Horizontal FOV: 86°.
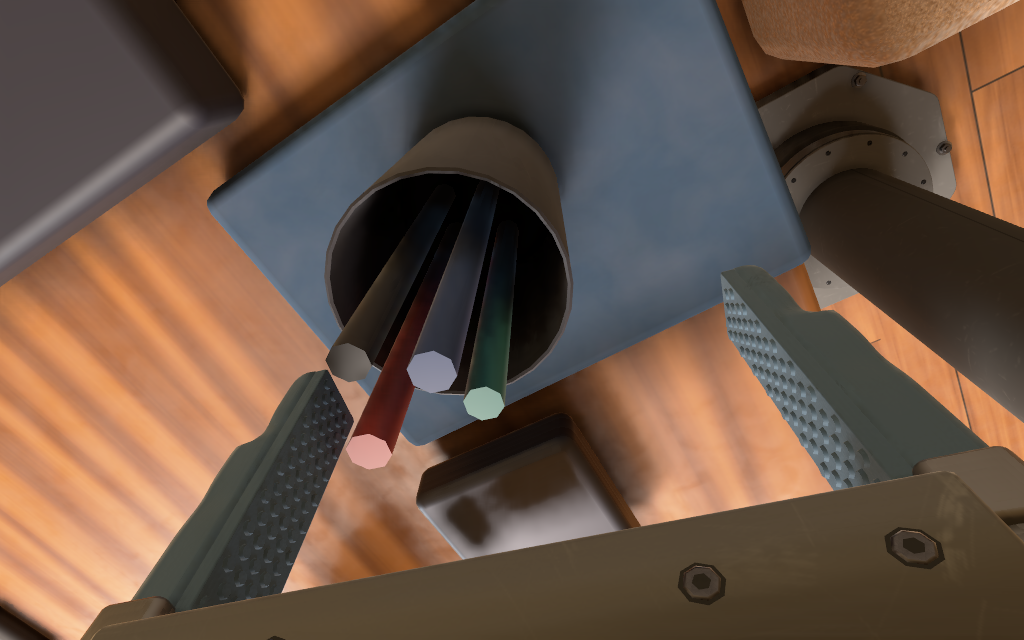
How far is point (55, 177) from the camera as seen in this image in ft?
0.938

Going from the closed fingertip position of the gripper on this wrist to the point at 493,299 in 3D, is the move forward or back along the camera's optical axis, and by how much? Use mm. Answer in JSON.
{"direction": "forward", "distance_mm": 54}

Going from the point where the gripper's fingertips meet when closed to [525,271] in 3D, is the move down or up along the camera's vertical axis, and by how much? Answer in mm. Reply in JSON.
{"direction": "up", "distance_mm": 36}

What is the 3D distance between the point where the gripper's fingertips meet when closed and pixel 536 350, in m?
0.062

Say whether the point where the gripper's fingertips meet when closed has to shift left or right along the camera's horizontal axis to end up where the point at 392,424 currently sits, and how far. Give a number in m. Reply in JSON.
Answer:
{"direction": "left", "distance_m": 0.035}

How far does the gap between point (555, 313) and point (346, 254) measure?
3.35 inches

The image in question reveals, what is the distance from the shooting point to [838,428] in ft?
0.293

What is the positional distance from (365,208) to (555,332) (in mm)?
91

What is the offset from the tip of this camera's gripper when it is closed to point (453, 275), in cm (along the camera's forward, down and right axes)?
(1.4, -2.3, -2.1)

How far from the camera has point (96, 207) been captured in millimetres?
311

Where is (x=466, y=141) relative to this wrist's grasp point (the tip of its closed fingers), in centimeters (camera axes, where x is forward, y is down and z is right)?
(6.6, -8.1, -2.1)

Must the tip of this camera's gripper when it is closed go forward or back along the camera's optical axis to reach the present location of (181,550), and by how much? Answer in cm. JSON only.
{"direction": "back", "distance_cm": 5.0}

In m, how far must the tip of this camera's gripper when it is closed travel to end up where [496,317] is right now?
0.042

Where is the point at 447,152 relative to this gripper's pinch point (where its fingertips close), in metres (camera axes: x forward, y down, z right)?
(0.045, -0.070, -0.027)

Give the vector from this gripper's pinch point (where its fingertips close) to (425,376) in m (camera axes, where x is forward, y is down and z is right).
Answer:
(-0.023, 0.005, -0.024)

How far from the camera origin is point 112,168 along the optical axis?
0.284 meters

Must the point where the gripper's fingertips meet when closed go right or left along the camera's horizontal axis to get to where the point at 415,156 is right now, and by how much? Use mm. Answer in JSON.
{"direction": "left", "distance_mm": 39}

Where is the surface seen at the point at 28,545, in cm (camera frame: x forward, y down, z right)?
(51.0, 21.0, -45.1)

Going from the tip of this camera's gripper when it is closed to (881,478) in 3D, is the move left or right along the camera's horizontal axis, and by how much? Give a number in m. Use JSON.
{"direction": "right", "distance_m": 0.051}

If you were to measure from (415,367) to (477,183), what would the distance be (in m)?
0.197
